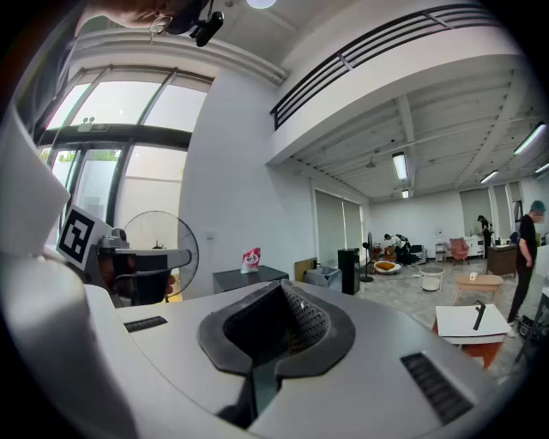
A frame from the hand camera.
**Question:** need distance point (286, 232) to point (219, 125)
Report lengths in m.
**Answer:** 2.04 metres

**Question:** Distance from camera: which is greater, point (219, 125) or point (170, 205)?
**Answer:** point (219, 125)

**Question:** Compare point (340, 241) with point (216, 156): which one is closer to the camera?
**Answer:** point (216, 156)

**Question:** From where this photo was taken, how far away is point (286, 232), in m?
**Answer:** 2.19 metres

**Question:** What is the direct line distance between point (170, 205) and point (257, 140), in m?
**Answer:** 1.71 metres

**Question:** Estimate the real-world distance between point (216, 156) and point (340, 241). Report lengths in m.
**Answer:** 3.80 metres

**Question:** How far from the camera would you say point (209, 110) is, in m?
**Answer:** 1.52 metres

